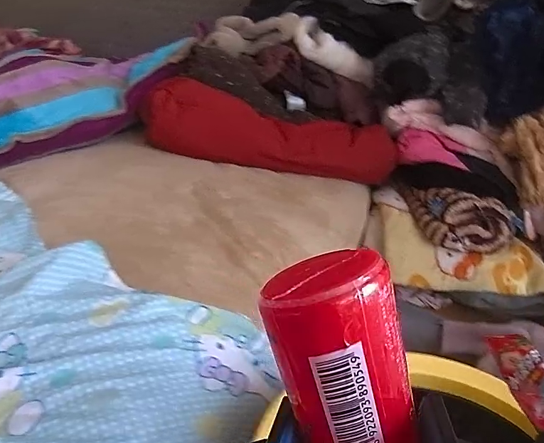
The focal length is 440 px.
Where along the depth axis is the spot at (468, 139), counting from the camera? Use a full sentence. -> The distance from the camera to the spot at (468, 139) is 31.4 in.
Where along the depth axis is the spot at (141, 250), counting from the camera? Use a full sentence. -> The distance from the camera to the spot at (141, 250) is 18.5 in.
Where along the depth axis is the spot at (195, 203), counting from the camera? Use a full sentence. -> The distance from the camera to the spot at (195, 203) is 24.5 in.
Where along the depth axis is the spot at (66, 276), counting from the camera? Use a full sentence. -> The distance from the camera to the spot at (66, 276) is 14.1 in.
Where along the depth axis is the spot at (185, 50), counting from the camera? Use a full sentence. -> The distance from the camera to the spot at (185, 50) is 35.3 in.
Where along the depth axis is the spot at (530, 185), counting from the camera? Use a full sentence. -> The distance from the camera to the spot at (530, 185) is 28.1 in.
